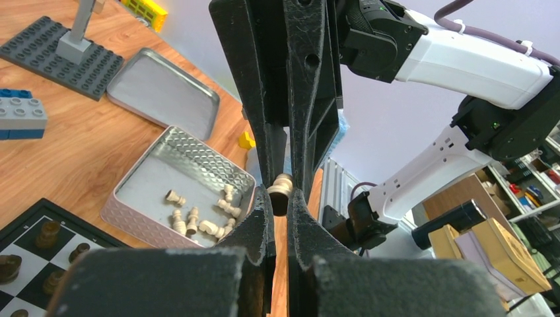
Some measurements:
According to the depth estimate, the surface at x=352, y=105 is 766 millimeters from the camera.
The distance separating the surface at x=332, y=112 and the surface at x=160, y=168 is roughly 336 millimeters.
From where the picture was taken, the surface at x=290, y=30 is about 155 millimeters away.
